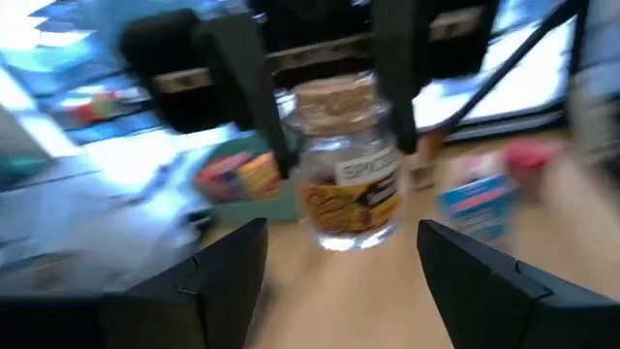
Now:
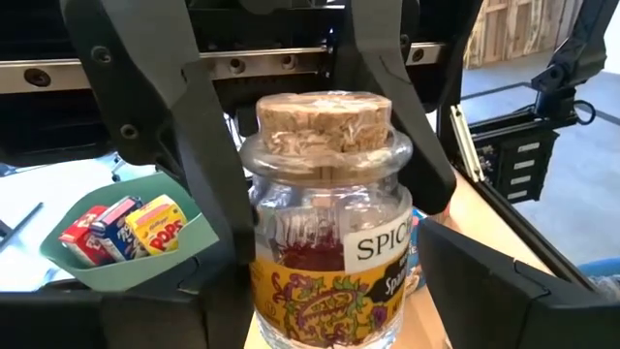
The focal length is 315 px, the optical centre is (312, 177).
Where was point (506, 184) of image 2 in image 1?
out of view
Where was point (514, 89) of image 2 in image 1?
out of view
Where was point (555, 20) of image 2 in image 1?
out of view
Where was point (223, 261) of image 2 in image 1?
on the gripper
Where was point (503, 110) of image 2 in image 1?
out of view
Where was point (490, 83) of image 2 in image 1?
out of view
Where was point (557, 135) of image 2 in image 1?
out of view
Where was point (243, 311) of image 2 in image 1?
on the gripper
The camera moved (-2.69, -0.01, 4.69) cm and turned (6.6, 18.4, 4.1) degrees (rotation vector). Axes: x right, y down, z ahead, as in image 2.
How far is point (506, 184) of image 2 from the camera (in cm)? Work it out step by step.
In image 1: out of view, so can't triangulate
Depth ≈ 72.1 cm
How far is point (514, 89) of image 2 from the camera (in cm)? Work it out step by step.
In image 1: out of view, so can't triangulate
Depth ≈ 275.4 cm
